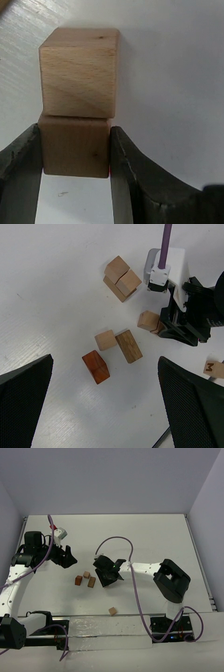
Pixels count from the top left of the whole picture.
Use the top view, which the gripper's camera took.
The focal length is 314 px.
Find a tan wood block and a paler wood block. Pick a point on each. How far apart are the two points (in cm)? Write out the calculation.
Tan wood block: pixel (74, 147), depth ≈ 13.1 cm
Paler wood block: pixel (79, 71), depth ≈ 11.7 cm
Offset in the image plane ≈ 3.1 cm
Depth offset = 13.1 - 11.7 = 1.4 cm
Distance = √(offset in the image plane² + depth offset²) = √(3.1² + 1.4²) = 3.4 cm
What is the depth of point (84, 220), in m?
0.193
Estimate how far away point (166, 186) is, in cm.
7.8
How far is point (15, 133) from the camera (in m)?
0.172
